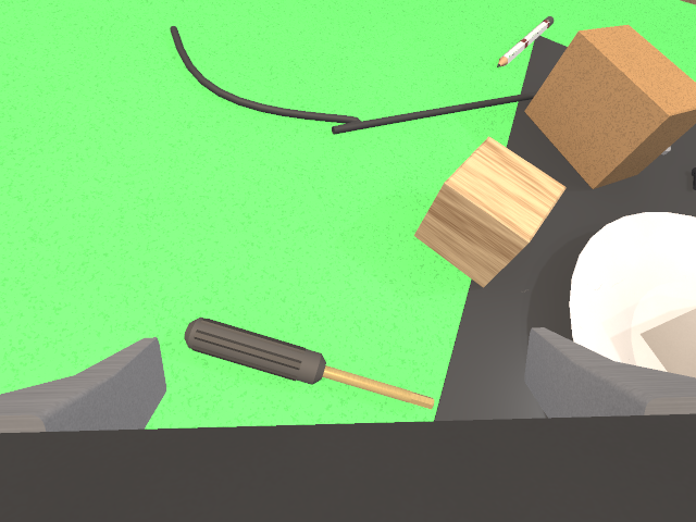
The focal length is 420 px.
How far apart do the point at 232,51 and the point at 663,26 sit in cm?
44.4

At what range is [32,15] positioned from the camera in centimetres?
26.4

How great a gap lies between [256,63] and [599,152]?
0.232 metres

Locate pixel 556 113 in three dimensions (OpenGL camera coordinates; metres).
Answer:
(0.142, 0.101, -0.284)

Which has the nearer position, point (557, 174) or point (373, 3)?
point (557, 174)

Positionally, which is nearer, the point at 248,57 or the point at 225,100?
the point at 225,100

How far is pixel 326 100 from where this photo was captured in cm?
27.4

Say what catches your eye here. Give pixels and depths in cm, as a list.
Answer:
- pencil (525,41): 34.6 cm
- screwdriver (282,359): 16.8 cm
- block (488,211): 18.6 cm
- box (613,104): 24.9 cm

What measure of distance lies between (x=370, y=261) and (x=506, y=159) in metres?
0.085

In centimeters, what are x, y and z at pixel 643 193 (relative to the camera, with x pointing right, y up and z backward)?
(20.3, 4.7, -28.5)

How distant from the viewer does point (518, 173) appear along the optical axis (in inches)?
7.96

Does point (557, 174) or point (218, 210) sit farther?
point (557, 174)

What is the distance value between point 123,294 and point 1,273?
0.051m

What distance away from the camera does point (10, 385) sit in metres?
0.158

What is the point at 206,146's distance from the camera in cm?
23.6

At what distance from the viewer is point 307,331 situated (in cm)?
19.1

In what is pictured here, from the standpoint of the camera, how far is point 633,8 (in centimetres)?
44.0

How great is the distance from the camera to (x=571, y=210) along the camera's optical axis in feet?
0.863
